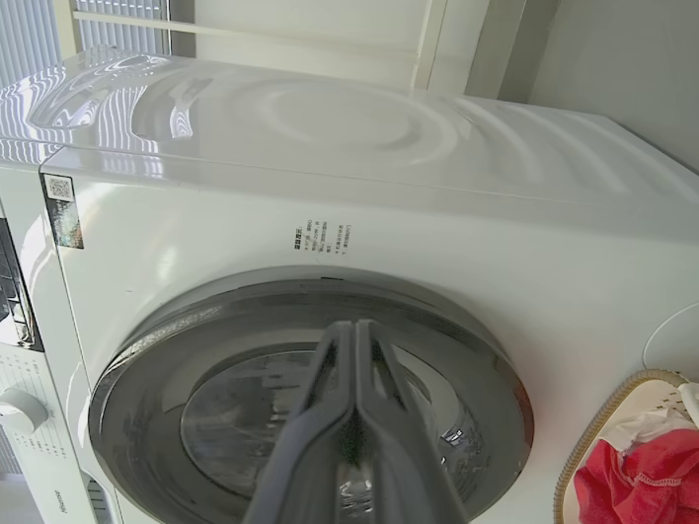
- Estimate how far the spot at (x=420, y=235) lies from the spot at (x=619, y=418) in the physical scene. Use millimeters.
- 329 mm
- Can you tell if the spot at (x=253, y=162) is closer to the camera than the spot at (x=619, y=418)? (Y/N)
- Y
- I'm wondering how far the spot at (x=201, y=80) is from the spot at (x=674, y=220). Use millimeters.
- 588 mm
- what depth is the spot at (x=250, y=82) at
Use millimeters.
- 688 mm
- What's the distance to the spot at (x=420, y=235) from the camera position, in millimeters?
- 418 mm
